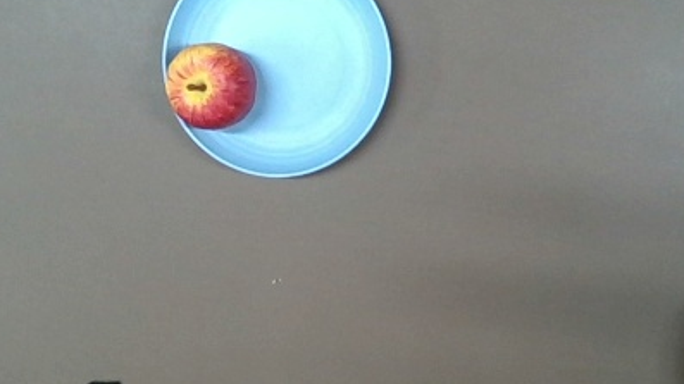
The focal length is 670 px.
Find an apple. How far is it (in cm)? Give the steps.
Location: (211, 76)
Edges: (166, 86), (255, 86)
Size in the image = 255 − 166 = 89 px
Physical size ≈ 7.3 cm
Depth = focal length × physical size / size in the image = 670 × 7.3 / 89 = 55.0 cm
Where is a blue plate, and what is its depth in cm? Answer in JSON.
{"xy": [283, 4], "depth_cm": 58.5}
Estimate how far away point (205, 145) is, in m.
0.594
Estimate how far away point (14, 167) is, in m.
0.618
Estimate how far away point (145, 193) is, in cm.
61.7
